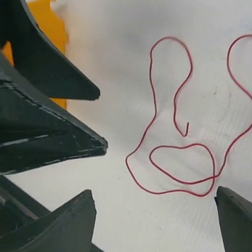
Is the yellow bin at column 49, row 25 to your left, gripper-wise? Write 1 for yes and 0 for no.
1
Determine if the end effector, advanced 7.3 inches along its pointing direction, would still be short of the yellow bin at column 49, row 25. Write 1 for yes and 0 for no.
1
